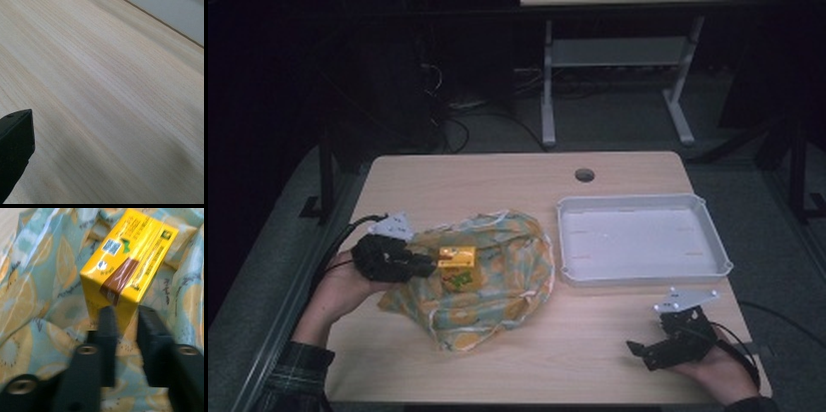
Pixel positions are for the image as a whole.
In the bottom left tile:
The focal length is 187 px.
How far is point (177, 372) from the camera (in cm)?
6.5
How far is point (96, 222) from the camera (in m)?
0.230
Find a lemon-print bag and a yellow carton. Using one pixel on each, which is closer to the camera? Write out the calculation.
Lemon-print bag: pixel (26, 309), depth ≈ 13.6 cm
Yellow carton: pixel (129, 261), depth ≈ 11.5 cm
Comparison: 11.5 < 13.6
Answer: yellow carton
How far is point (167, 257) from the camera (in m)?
0.224
